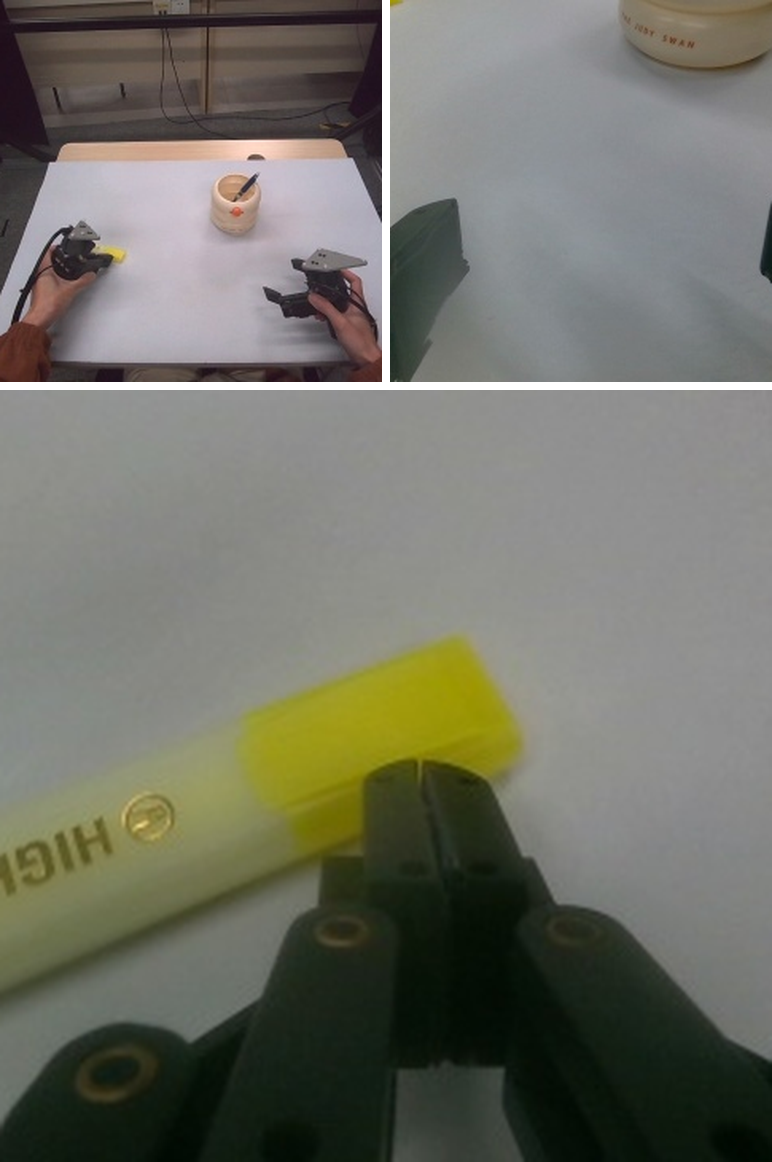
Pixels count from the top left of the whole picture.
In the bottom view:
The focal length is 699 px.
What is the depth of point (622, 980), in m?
0.064
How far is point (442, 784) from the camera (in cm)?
9.0
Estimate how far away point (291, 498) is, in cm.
13.7
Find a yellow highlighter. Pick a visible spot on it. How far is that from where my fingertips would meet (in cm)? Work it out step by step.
Where the fingertips would meet: pixel (414, 816), depth ≈ 11.2 cm
Yellow highlighter: pixel (105, 870), depth ≈ 9.9 cm
Ahead = object depth - fingertip depth = 9.9 - 11.2 = -1.3 cm
Right of the fingertips ≈ -4.5 cm
Down from the fingertips ≈ 0.7 cm
Straight-line distance = √(ahead² + right² + down²) = √((-1.3)² + (-4.5)² + 0.7²) = 4.7 cm
